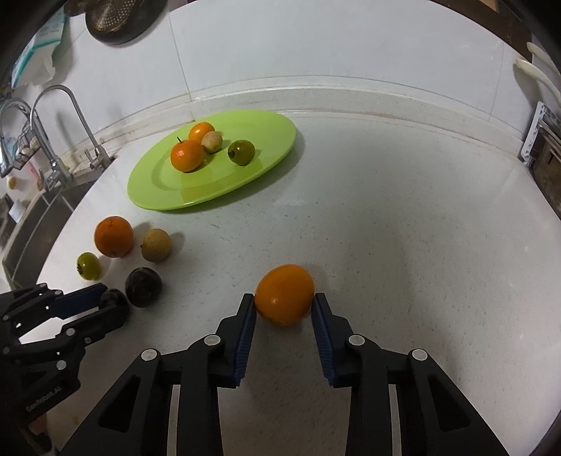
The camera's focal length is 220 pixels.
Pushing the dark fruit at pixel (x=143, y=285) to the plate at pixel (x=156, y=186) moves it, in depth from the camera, farther
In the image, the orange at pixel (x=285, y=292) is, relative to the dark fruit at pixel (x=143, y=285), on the right.
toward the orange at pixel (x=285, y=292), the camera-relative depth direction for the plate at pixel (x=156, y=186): closer
